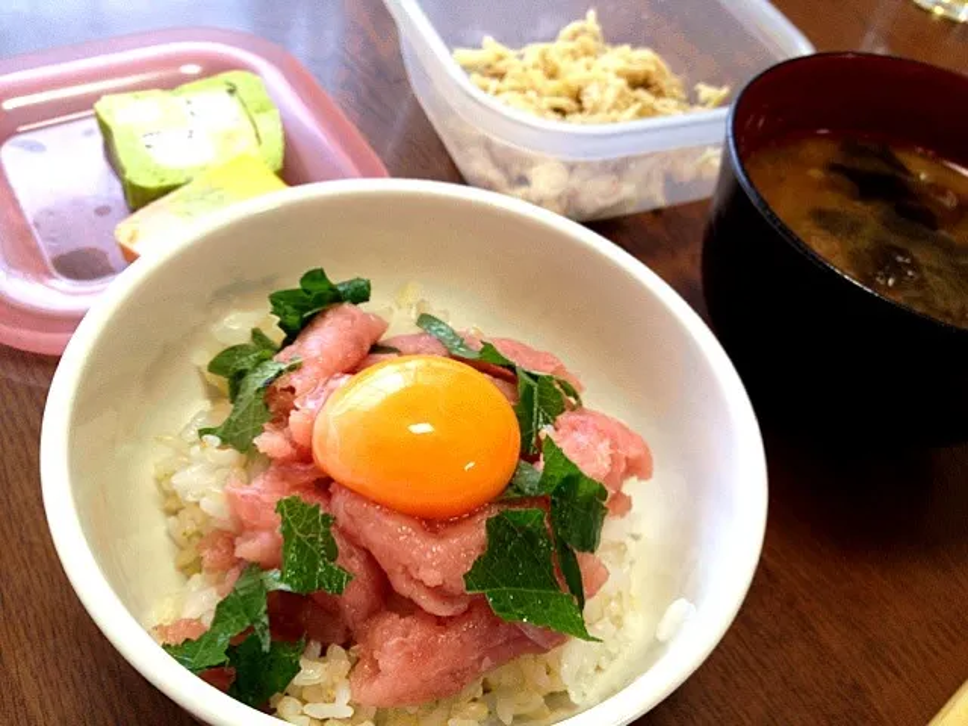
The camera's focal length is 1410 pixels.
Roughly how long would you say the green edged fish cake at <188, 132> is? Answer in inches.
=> Approximately 2 in.
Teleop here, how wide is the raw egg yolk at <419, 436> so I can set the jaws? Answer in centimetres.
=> 4 cm
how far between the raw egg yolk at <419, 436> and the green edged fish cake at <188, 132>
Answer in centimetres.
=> My estimate is 15 cm.
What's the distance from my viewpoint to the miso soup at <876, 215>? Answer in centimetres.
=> 35 cm or so.
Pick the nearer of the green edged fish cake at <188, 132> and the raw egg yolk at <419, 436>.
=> Should be the raw egg yolk.
